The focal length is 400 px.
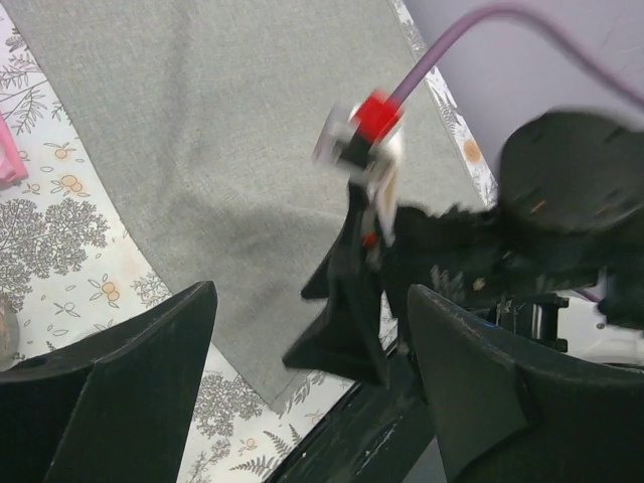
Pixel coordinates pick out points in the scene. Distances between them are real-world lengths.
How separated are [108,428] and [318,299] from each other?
0.904ft

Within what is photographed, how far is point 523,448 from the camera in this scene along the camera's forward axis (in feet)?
0.222

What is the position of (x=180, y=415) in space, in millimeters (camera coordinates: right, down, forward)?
(-38, 49, 113)

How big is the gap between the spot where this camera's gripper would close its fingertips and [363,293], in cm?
6.7

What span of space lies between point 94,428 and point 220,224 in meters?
0.332

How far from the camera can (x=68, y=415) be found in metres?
0.062

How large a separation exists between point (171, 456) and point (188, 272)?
276mm

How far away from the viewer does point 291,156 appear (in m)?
0.450

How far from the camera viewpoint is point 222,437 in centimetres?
36.0

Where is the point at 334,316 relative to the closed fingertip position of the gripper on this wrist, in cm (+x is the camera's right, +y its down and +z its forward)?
(1.3, 2.4, 8.1)

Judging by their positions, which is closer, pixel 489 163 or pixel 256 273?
pixel 256 273

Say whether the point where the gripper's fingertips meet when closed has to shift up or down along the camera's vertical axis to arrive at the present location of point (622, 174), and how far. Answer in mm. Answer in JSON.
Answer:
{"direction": "up", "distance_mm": 45}

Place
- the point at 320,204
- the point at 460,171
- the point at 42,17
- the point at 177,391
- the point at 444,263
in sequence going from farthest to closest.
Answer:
the point at 460,171, the point at 320,204, the point at 42,17, the point at 444,263, the point at 177,391

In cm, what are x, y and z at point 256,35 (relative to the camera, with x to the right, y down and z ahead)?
(-6.7, -24.1, 45.2)

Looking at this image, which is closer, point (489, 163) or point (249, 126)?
point (249, 126)

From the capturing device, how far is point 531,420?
6.5cm

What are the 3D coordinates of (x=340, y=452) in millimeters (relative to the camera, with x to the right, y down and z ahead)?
(28, 222, 420)

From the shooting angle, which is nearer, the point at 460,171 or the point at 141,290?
the point at 141,290

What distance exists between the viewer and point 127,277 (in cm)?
34.1

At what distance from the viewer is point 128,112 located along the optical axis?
36.4 centimetres

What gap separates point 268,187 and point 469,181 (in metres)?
0.349

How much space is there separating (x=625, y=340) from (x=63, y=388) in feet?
1.486

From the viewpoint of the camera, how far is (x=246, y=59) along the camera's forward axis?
440 millimetres

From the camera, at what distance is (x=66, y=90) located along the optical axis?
34.0 cm

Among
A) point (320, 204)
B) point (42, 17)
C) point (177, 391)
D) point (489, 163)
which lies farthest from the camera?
point (489, 163)

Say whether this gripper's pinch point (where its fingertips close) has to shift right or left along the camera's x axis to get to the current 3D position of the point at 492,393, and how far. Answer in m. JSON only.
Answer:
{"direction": "right", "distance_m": 0.037}

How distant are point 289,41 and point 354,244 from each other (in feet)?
1.185
